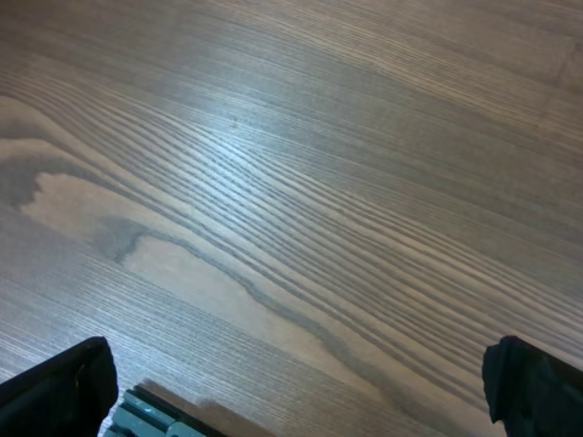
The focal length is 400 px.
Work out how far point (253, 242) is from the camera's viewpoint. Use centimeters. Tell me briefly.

From where the picture was taken, point (253, 242) is about 36.4 centimeters away.

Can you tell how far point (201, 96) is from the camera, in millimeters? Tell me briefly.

From the viewpoint of this photo, point (201, 96) is 399 millimeters away.

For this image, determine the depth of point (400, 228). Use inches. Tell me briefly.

Point (400, 228) sits 13.7 inches from the camera.

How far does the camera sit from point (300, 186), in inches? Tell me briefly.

Point (300, 186) lies at roughly 14.5 inches from the camera.

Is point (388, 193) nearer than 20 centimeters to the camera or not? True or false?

False.

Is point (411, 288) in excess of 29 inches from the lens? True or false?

False.

